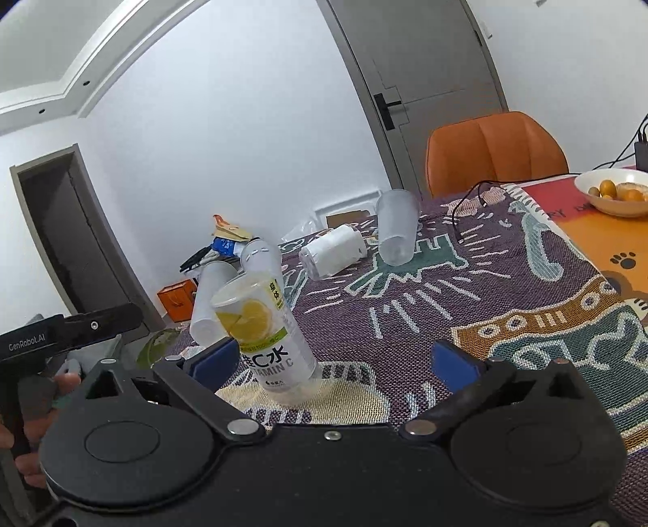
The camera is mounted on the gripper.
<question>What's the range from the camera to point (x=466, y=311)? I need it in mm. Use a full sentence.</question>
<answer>The camera sees point (x=466, y=311) at a depth of 298 mm.</answer>
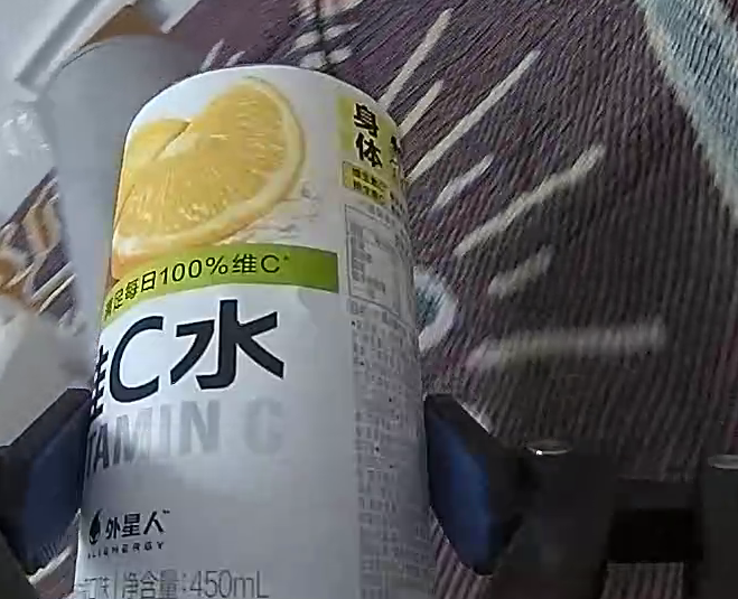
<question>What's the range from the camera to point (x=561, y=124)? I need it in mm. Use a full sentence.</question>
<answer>The camera sees point (x=561, y=124) at a depth of 238 mm.</answer>
